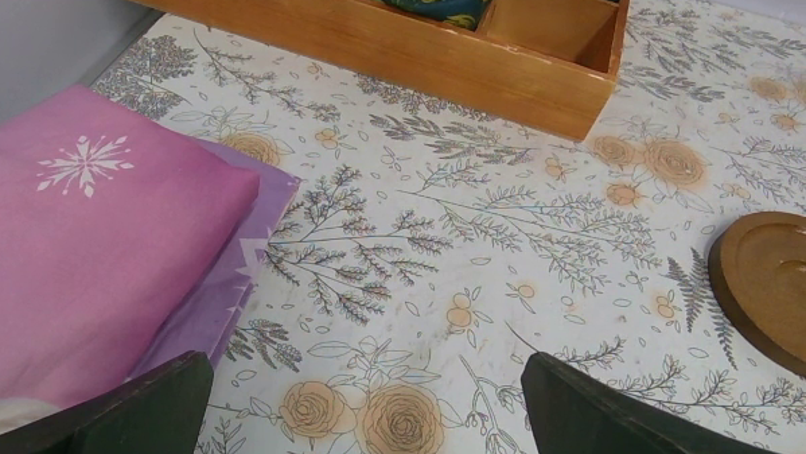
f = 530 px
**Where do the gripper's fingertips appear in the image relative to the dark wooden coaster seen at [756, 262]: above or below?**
below

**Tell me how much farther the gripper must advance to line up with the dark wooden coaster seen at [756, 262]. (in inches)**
5.0 inches

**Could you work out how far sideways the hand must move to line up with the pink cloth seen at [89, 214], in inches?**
left by 4.6 inches

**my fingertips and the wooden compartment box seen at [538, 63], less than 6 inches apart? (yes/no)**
no

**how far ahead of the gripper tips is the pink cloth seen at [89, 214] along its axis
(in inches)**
3.4 inches

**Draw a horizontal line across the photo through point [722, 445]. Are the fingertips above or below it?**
above

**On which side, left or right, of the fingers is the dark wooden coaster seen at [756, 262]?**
right

